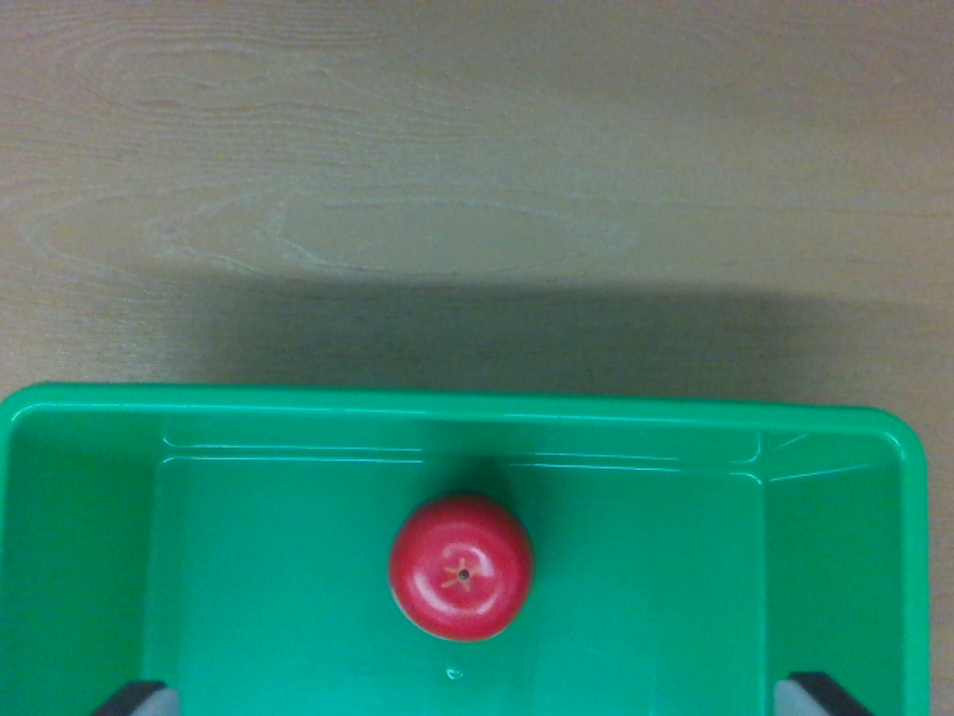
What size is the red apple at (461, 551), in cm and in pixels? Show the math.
Real size ≈ 7.1 cm
Edges: (461, 494), (461, 640)
Size in the image = 640 - 494 = 146 px
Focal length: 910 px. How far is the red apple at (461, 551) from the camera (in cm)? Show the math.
Depth = focal length · real size / size in the image = 910 · 7.1 / 146 = 44.3 cm
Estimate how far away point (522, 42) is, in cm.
54.1
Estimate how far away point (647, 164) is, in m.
0.535
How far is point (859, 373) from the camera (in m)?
0.527
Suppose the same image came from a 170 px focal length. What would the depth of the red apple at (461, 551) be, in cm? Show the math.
Depth = focal length · real size / size in the image = 170 · 7.1 / 146 = 8.3 cm
